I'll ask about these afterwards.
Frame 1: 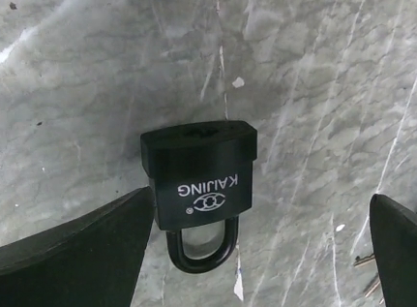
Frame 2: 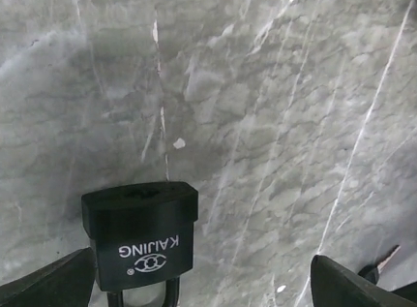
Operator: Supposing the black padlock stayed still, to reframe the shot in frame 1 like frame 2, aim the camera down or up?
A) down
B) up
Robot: B)
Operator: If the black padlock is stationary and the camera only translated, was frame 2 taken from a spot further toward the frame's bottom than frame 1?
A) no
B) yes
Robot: A)
